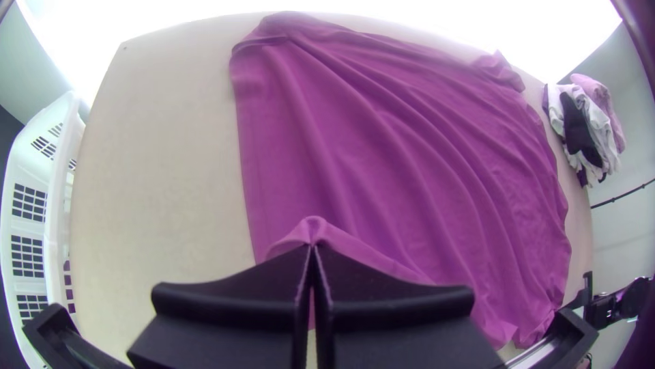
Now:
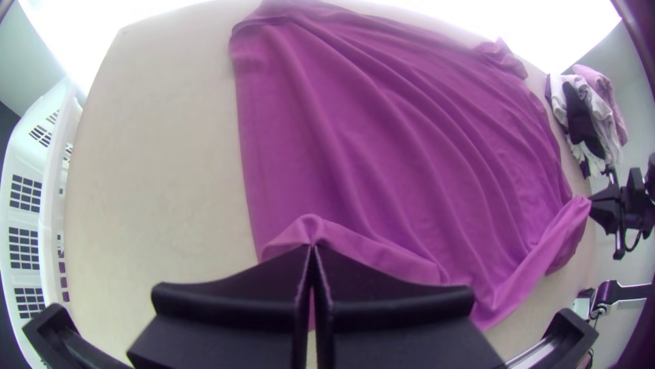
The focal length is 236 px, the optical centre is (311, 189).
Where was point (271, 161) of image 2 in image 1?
[270, 185]
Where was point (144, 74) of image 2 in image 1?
[147, 93]
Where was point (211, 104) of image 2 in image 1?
[212, 127]
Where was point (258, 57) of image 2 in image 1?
[258, 80]
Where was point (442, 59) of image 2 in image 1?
[439, 77]
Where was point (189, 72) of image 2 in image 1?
[190, 93]
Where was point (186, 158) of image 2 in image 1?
[189, 180]
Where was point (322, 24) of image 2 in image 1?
[320, 44]
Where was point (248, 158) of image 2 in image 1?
[248, 182]
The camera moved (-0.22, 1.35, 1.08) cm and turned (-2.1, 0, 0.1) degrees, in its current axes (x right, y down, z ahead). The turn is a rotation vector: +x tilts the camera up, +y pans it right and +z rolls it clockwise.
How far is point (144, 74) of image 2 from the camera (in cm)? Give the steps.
Same point in image 1: (147, 93)
Lens distortion: too large to triangulate
Depth ≈ 22.0 cm
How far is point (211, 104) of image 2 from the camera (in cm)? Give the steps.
Same point in image 1: (212, 127)
Lens distortion: too large to triangulate
Depth ≈ 21.9 cm
